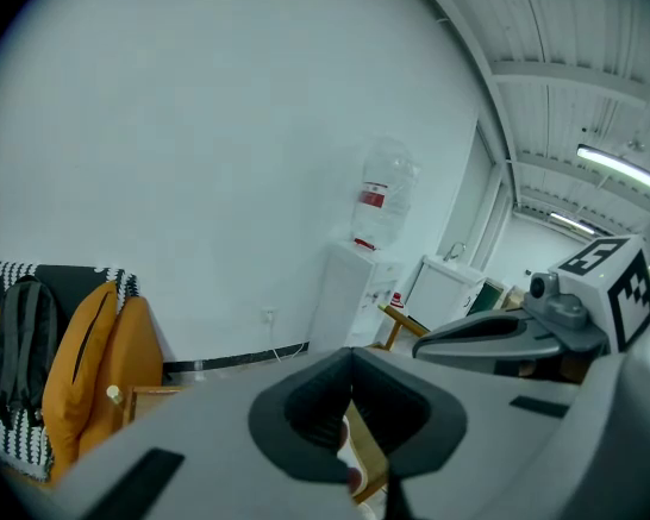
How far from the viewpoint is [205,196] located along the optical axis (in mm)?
607

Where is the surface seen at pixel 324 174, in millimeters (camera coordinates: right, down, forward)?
(-8, -394, 780)

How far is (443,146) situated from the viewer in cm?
106.1

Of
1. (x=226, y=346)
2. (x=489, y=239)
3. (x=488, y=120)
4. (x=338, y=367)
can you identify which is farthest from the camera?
(x=489, y=239)

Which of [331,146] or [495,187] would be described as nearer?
[331,146]

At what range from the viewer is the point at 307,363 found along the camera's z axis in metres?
0.089

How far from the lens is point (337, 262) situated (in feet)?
2.957

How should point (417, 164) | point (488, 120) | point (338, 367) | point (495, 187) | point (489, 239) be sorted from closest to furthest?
point (338, 367) < point (417, 164) < point (488, 120) < point (495, 187) < point (489, 239)

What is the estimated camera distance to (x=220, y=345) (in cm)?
86.3

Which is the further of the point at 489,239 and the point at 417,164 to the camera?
the point at 489,239

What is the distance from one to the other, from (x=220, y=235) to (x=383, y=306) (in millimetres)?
678

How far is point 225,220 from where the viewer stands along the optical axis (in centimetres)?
67.8

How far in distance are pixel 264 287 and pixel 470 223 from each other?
288.9cm

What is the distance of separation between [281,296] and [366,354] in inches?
35.09

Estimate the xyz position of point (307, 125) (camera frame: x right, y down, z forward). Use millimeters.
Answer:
(-84, -565, 655)

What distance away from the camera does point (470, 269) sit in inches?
64.97

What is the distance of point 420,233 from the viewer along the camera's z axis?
130.0 centimetres

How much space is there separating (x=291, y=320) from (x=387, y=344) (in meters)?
0.658

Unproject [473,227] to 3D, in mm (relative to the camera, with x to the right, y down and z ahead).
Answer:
(2370, -527, 2308)

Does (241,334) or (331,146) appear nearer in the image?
(331,146)

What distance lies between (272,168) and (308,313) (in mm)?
808

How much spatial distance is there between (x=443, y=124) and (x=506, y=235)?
432.3 centimetres

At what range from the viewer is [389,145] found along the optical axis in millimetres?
729
